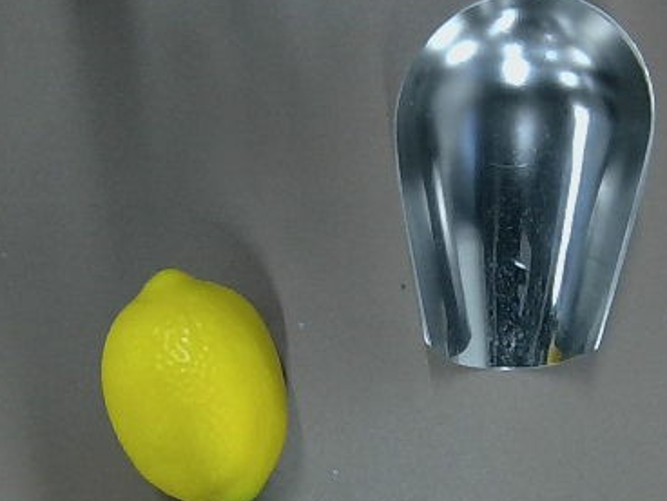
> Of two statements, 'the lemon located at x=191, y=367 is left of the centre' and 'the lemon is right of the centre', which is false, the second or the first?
The second
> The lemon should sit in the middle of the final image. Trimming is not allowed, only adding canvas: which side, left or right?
Left
